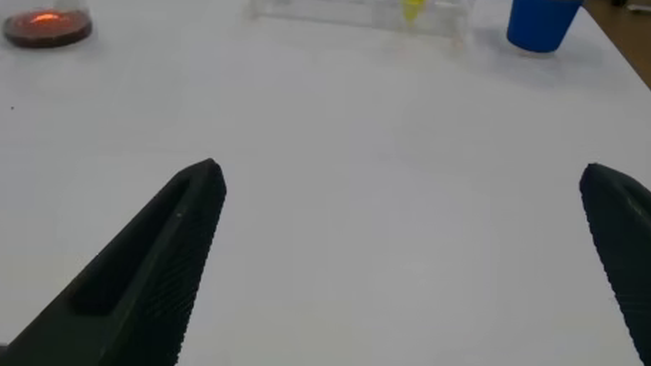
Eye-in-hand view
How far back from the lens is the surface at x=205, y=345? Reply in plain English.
Seen from the camera, the surface at x=205, y=345 lies at a depth of 236 mm.
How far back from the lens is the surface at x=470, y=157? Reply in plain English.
Seen from the camera, the surface at x=470, y=157 lies at a depth of 355 mm.
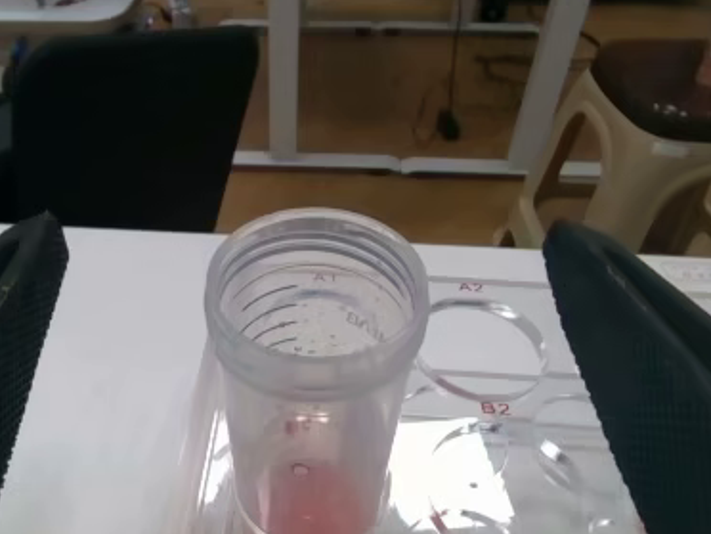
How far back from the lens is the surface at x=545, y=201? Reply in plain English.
Seen from the camera, the surface at x=545, y=201 lies at a depth of 1351 mm.
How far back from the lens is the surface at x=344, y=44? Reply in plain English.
Seen from the camera, the surface at x=344, y=44 lies at a depth of 2201 mm.
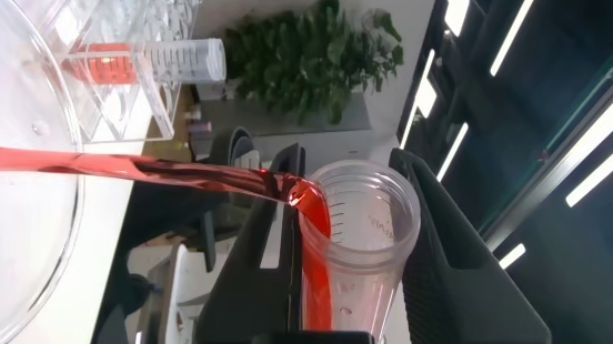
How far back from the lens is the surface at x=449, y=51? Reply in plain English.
Seen from the camera, the surface at x=449, y=51 lies at a depth of 4269 mm.
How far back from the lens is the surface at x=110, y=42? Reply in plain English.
Seen from the camera, the surface at x=110, y=42 lies at a depth of 306 mm.
